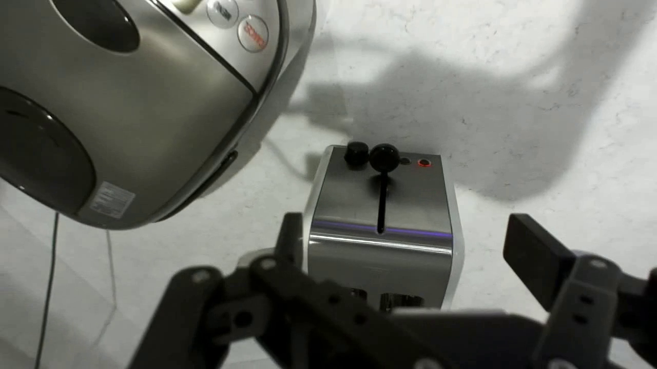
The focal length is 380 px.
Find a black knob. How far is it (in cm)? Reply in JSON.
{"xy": [384, 154], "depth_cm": 39.3}
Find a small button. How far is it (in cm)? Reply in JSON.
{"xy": [252, 29], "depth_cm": 25.2}
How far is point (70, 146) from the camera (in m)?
0.28
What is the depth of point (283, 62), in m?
0.29
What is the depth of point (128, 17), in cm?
23.1
